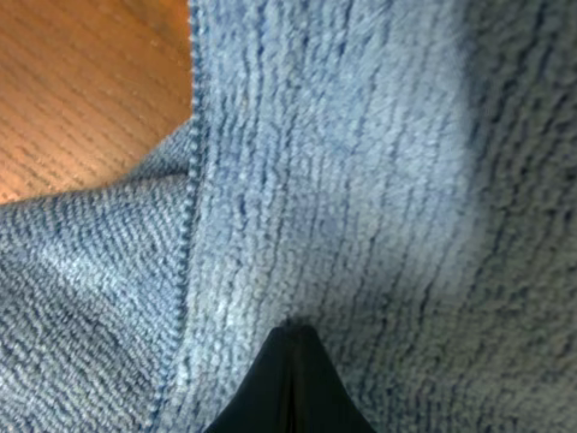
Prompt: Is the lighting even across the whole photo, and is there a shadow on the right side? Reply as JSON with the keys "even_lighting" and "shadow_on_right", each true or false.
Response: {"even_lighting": false, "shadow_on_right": true}

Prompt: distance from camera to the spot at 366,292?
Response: Around 3.8 inches.

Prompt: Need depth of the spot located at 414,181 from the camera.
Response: Around 3.5 inches.

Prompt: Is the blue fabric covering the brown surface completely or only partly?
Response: Only partly

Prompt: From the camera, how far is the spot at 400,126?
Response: Around 3.5 inches.

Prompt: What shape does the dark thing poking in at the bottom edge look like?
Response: A pointed triangle

